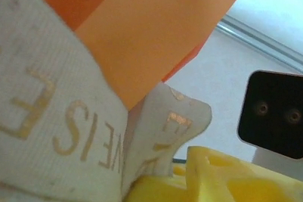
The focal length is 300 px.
[request] My fingers need to get to the ribbon located at x=20, y=101. Left or right, up or down, forward or back, by how much each? [cm]
[reply] Should be 2.2 cm left, 4.3 cm up and 2.8 cm back.
